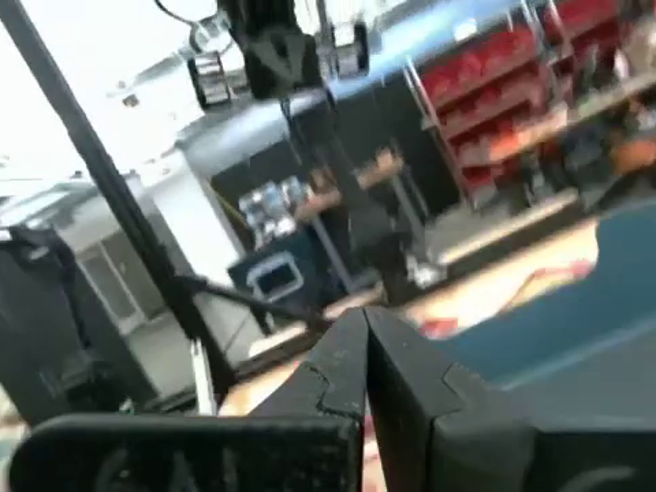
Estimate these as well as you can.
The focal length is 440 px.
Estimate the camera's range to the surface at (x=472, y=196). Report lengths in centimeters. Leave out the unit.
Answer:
449.8
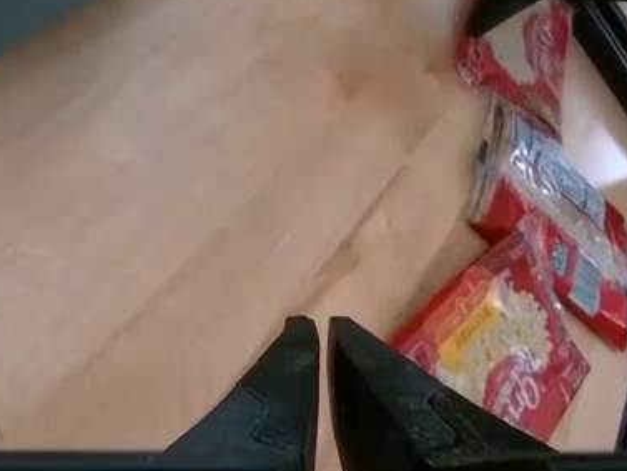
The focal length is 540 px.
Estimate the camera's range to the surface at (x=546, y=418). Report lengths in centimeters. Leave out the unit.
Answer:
29.3
